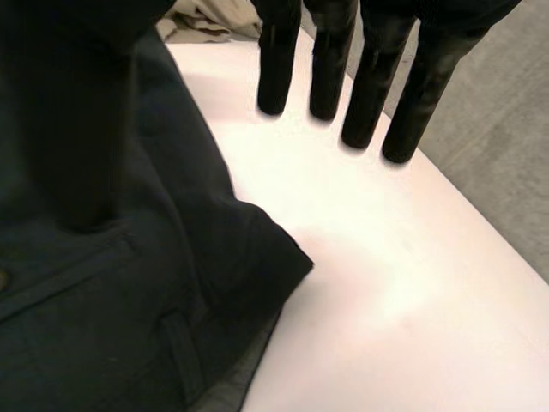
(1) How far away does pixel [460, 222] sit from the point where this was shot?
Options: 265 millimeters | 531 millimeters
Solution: 531 millimeters
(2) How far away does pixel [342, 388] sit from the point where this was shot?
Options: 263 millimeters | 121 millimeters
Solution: 263 millimeters
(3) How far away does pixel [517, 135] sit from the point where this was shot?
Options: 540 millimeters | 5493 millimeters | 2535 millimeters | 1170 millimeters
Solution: 540 millimeters
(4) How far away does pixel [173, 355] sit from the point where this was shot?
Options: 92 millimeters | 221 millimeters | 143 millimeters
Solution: 221 millimeters
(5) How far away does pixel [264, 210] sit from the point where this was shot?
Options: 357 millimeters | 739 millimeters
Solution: 357 millimeters
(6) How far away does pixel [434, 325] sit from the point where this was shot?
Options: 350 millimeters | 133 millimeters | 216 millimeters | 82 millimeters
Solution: 350 millimeters
